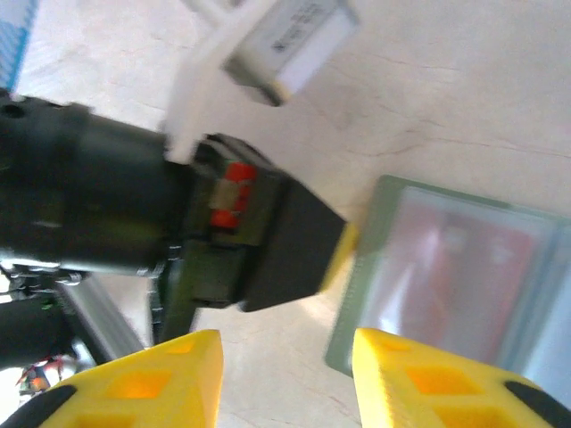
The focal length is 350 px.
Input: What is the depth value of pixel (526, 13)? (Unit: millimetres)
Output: About 149 mm.
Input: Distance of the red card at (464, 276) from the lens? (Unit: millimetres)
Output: Its depth is about 159 mm.
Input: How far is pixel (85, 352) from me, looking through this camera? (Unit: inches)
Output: 12.5 in from the camera.
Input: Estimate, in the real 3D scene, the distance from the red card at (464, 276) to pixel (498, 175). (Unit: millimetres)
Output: Approximately 48 mm.
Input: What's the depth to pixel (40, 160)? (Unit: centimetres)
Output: About 10.0 cm from the camera.
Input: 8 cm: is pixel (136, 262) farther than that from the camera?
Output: yes
